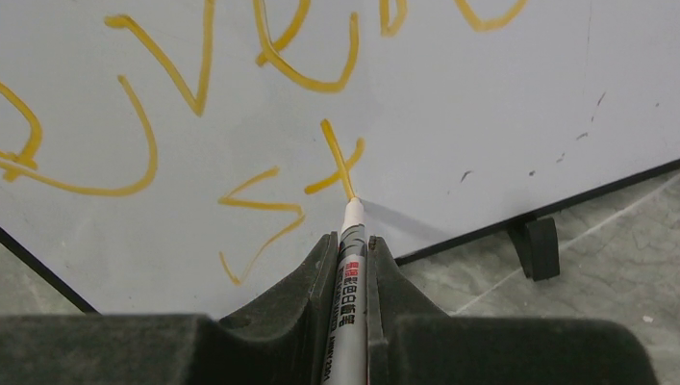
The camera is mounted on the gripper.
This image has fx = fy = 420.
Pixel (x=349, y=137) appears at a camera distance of 17.3 centimeters.
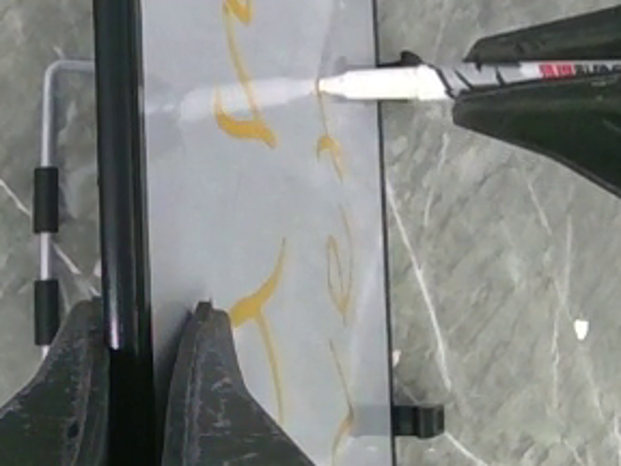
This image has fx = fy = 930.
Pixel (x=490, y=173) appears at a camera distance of 46.4 centimeters.
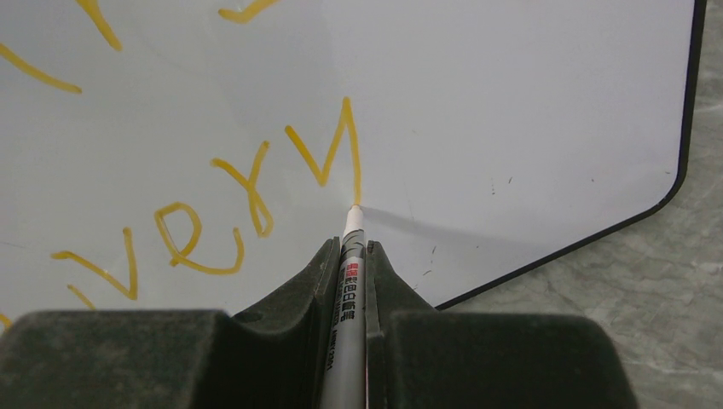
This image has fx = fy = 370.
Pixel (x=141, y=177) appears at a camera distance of 15.6 centimeters.
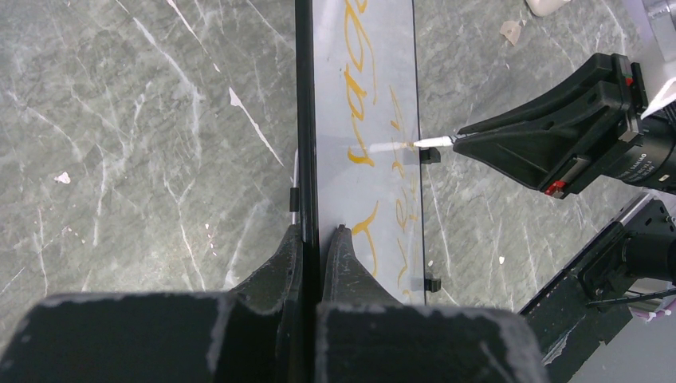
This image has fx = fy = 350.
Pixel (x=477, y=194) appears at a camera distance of 44.7 centimeters.
